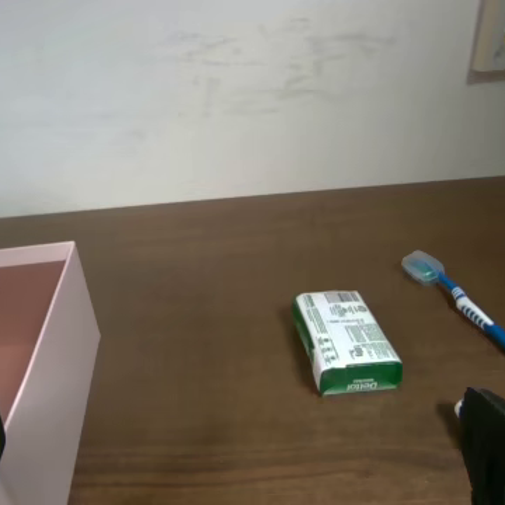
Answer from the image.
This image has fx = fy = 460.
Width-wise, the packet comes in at 5.7 cm.
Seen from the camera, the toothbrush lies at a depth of 33.9 cm.
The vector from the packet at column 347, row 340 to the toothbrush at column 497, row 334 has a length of 12.0 cm.
